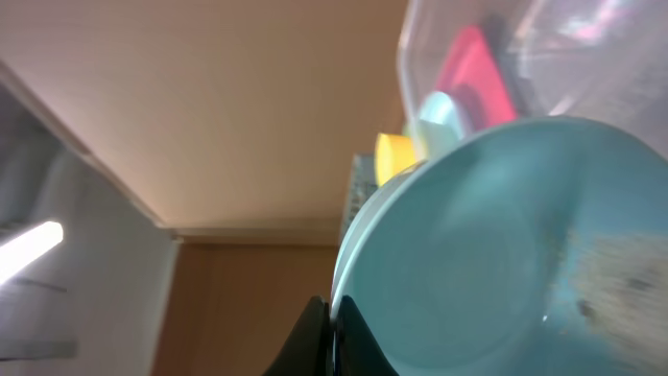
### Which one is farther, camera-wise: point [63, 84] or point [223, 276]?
Looks like point [223, 276].

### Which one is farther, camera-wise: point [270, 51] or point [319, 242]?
Looks like point [319, 242].

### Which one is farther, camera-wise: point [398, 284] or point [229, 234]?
Looks like point [229, 234].

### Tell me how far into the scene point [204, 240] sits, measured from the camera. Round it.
The depth is 5 feet.

